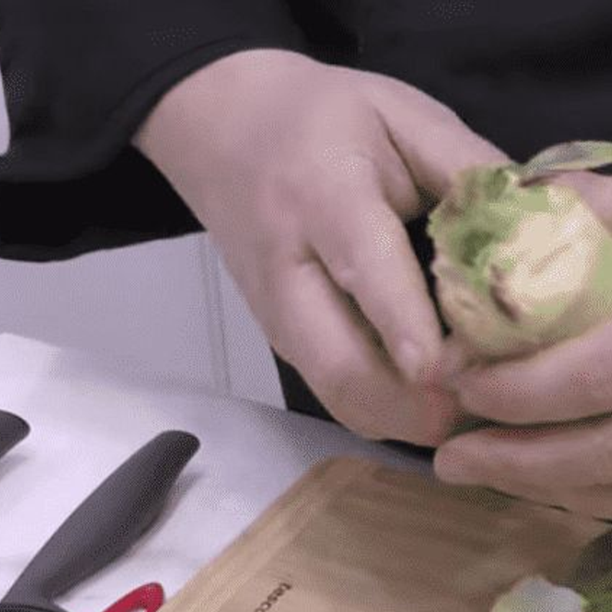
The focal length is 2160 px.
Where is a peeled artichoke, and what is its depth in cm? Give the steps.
Location: (527, 254)
Endpoints: (467, 344), (603, 143)
Span in pixels = sqrt((603 - 467)^2 + (344 - 143)^2) = 243 px
True span ≈ 7.5 cm
Distance from the camera = focal length * true span / span in pixels = 2160 * 7.5 / 243 = 66.7 cm
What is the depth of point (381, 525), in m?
0.862
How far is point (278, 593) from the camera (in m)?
0.823
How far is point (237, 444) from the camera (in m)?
0.928
